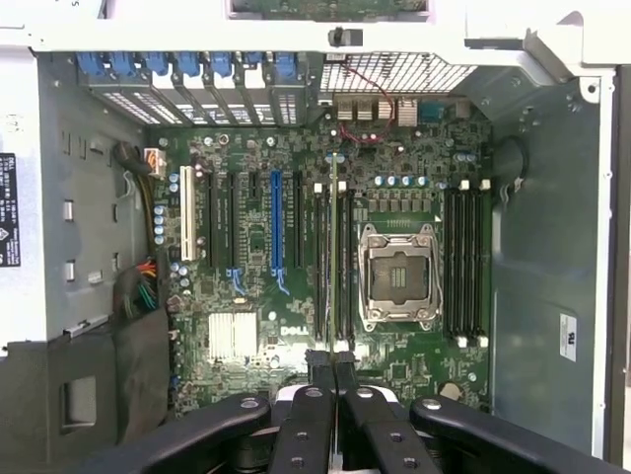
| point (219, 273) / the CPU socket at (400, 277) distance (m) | 0.17 |
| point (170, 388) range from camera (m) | 0.37 |
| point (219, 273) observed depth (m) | 0.37 |
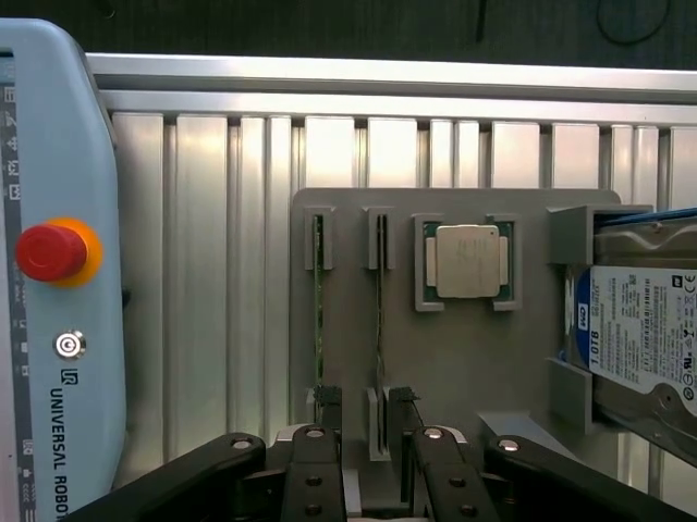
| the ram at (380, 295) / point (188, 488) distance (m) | 0.17 |
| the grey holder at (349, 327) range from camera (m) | 0.26 |
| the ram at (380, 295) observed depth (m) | 0.25 |
